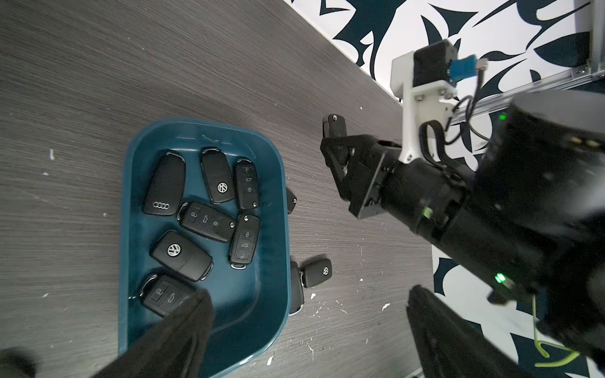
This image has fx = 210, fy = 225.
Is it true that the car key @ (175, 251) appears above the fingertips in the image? yes
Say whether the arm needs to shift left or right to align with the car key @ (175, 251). left
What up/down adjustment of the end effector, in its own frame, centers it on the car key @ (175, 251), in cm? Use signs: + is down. 8.2
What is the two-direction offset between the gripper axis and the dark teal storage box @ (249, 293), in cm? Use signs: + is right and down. (-8.1, 17.6)
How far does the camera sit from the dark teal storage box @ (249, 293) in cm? 29.7
